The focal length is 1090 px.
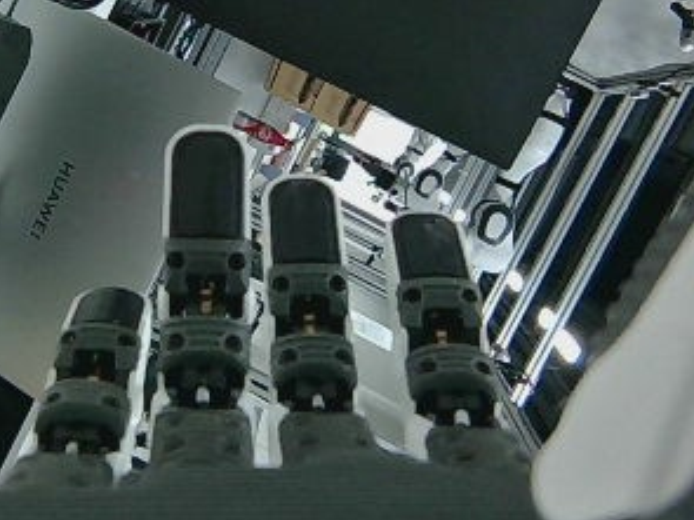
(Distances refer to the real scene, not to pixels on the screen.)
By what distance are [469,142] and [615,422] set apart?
27.12 inches

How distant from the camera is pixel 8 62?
76.2cm

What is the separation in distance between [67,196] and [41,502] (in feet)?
2.656

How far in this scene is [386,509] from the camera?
99mm

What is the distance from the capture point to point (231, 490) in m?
0.100

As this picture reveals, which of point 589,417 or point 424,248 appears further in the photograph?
point 424,248

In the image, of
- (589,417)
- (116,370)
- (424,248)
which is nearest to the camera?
(589,417)

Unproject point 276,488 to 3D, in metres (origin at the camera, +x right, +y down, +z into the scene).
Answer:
(-0.006, 0.020, 0.101)

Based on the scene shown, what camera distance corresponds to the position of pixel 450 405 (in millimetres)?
200

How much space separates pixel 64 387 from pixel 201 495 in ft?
0.274

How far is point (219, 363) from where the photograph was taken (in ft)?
0.616

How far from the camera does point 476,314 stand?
8.47 inches

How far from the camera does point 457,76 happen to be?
0.752m

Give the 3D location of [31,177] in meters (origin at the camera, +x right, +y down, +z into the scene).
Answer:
(-0.262, -0.067, 0.887)

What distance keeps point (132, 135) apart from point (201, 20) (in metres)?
0.123

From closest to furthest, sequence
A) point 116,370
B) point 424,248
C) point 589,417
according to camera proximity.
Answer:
point 589,417 < point 116,370 < point 424,248

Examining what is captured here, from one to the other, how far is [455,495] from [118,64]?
2.616 ft

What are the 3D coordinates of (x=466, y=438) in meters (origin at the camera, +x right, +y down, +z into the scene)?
(0.020, 0.030, 0.190)

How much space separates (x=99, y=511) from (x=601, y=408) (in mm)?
42

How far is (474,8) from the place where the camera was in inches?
28.99

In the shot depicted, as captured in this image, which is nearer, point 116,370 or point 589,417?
point 589,417

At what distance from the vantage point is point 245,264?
202mm

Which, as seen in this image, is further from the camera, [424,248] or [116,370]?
[424,248]
